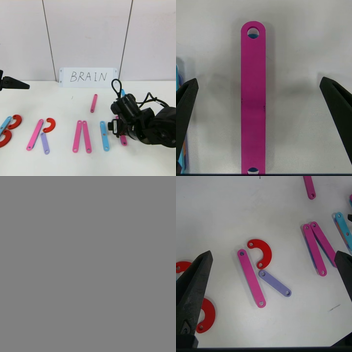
Question: I need the actual distance from the spot at pixel (279, 149) to the flat pink strip at (252, 98), not the on-screen one.
Answer: 5.1 cm

Question: I need the actual distance from the spot at pixel (227, 164) to the spot at pixel (205, 108), not the on-screen one.
Answer: 5.2 cm

Question: I need the actual distance from the spot at pixel (183, 119) to the spot at pixel (290, 104), not the on-screen one.
Answer: 8.4 cm

Question: I need the actual distance from the spot at pixel (300, 51) to the spot at pixel (178, 94), not the on-screen one.
Answer: 10.1 cm

Question: How far away does the spot at pixel (183, 119) sit from the point where this was shot?
Answer: 9.4 cm

Question: depth from camera for the flat pink strip at (252, 98)
Answer: 12.4 cm

Question: Camera-to-spot at pixel (279, 149) range?
Answer: 13.7 cm

Question: Find the depth of the spot at pixel (300, 51).
Answer: 13.8 cm

